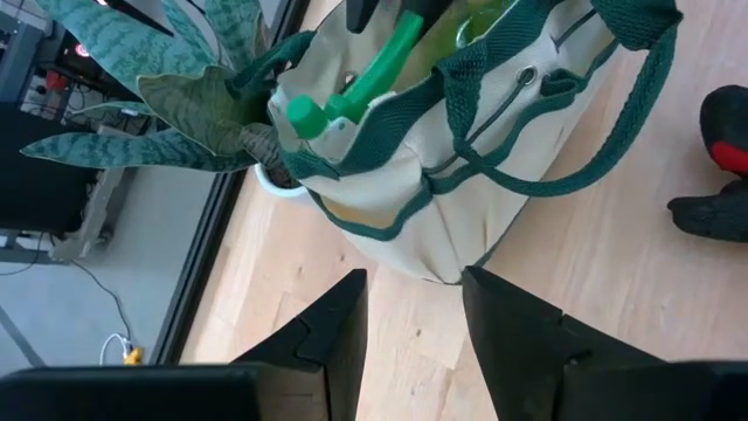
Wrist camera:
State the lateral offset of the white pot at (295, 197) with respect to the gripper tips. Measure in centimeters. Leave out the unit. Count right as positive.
-7.8
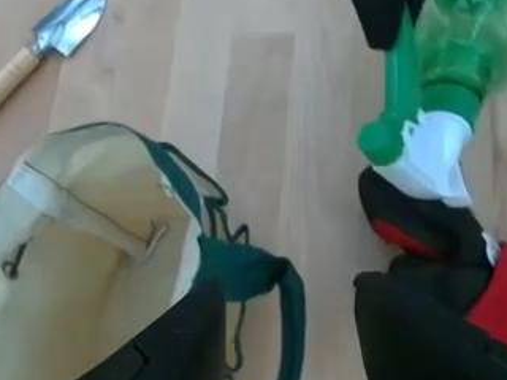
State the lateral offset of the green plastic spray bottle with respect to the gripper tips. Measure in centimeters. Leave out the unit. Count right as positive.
10.5
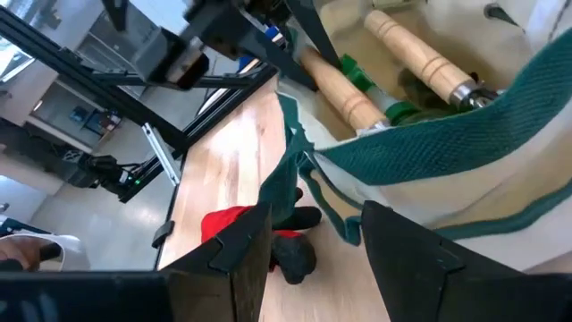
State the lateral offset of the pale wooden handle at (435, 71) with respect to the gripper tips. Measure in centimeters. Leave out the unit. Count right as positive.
7.2
